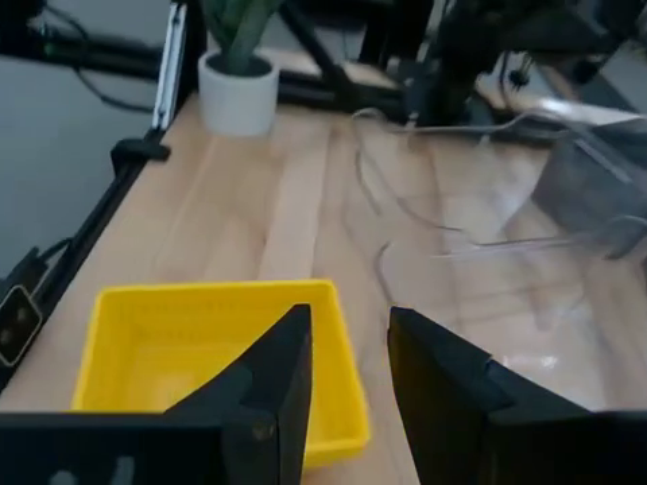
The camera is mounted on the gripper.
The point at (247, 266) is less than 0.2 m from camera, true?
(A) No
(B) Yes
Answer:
A
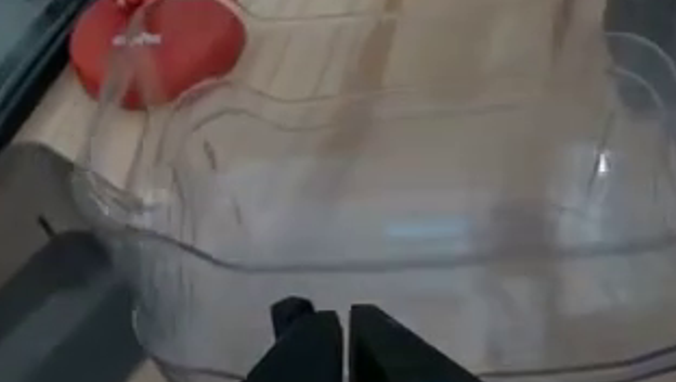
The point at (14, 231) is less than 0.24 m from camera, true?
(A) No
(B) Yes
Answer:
A
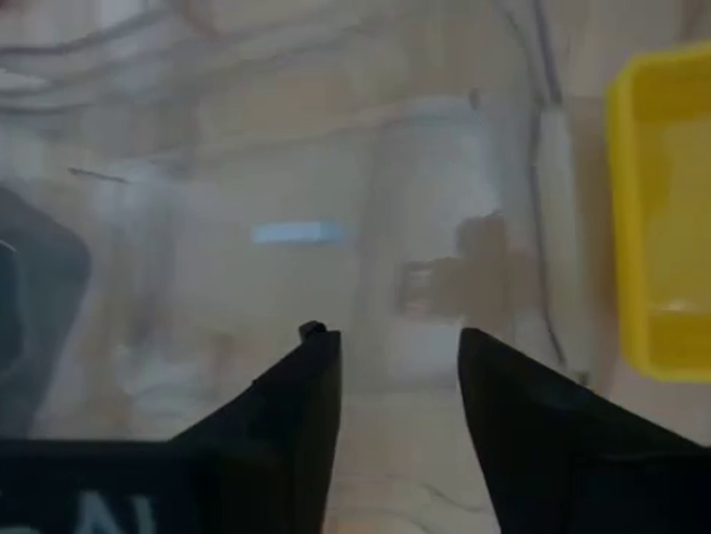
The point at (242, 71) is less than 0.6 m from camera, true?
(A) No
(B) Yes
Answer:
B
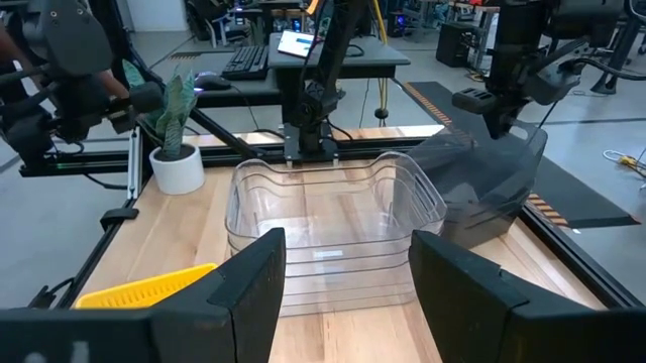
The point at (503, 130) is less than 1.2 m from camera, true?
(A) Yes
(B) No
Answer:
A
